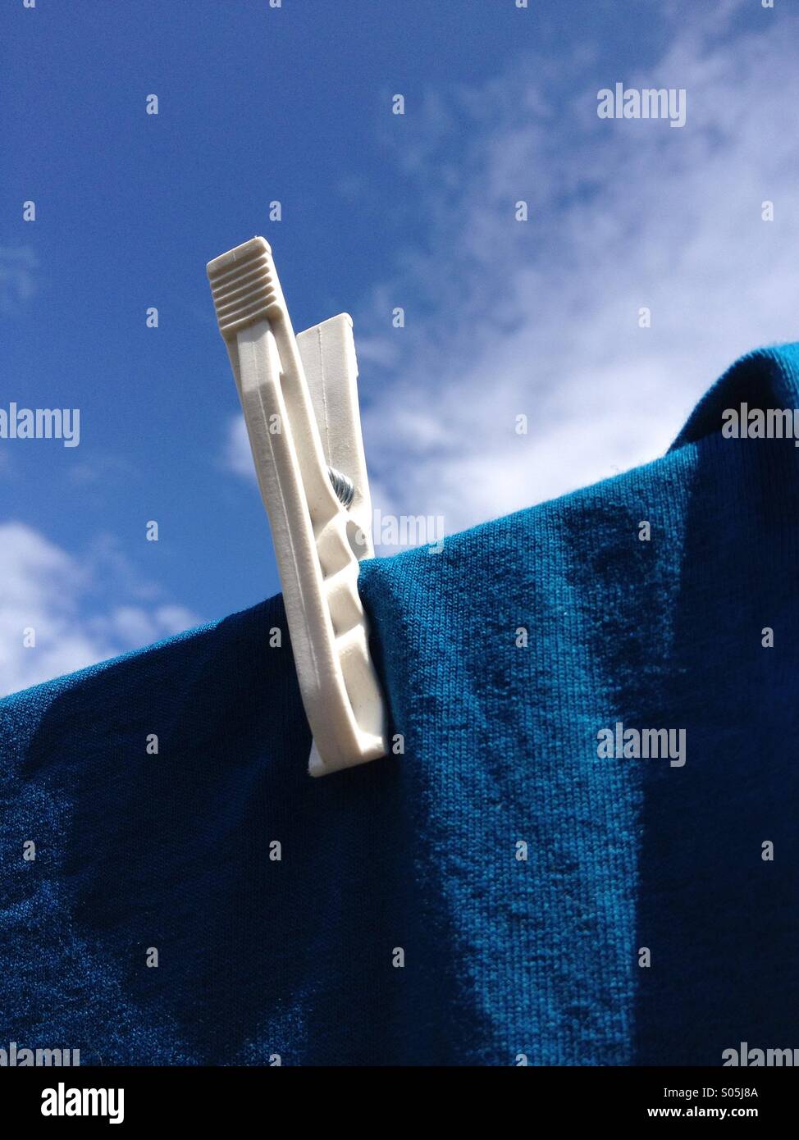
Give me the width of the white plastic clothespin, please. I need it in m. Return JSON. Answer: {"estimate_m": 0.014}
What's your best estimate of how long the white plastic clothespin is? I need it in m. Return JSON. Answer: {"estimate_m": 0.072}
From this vantage point, how far off is the white plastic clothespin? I need it in m. Return JSON. Answer: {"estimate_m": 0.207}
